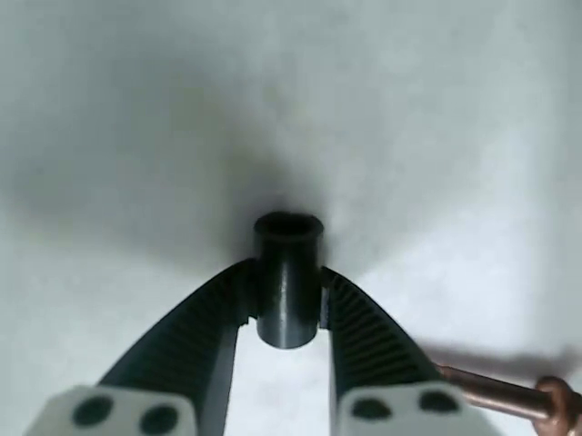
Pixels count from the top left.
How wide is the black sleeve, so I know how far to open the claw? In millimetres, please. No need to be exact.
17
Give the depth of the bolt relative to the camera. In millimetres, please. No need to be exact.
133
I need the actual distance from the black sleeve at (288,273) to the bolt at (499,391), not the on-screen one. In millimetres, please. No need to be exact.
82
The black sleeve — real length? In millimetres, please. No need to be exact.
40
